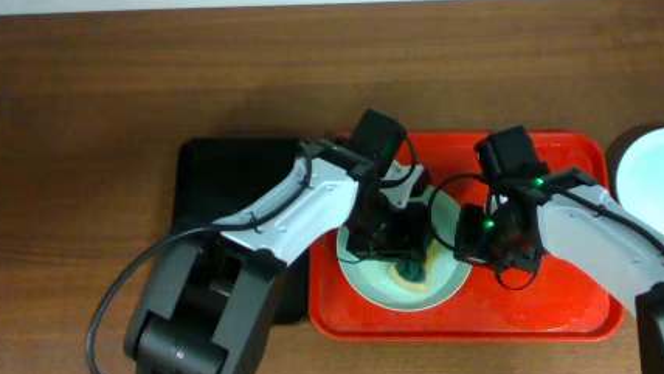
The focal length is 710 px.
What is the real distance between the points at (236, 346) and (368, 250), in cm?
36.0
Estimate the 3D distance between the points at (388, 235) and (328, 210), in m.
0.20
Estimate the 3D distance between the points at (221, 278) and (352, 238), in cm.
33.7
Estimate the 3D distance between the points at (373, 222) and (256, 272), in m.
0.30
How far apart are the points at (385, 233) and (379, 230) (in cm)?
1.2
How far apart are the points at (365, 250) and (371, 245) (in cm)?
1.6
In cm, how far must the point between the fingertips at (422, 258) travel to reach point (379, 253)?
9.8
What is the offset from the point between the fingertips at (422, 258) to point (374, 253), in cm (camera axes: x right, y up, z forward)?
-6.3, 1.0, -7.5
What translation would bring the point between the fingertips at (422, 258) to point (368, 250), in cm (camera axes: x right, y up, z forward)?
-7.1, 1.4, -7.5
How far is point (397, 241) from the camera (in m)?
0.84
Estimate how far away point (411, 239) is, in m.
0.83
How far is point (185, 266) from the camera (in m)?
0.52
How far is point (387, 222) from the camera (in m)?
0.81
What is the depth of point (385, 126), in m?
0.77
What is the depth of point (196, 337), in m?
0.52
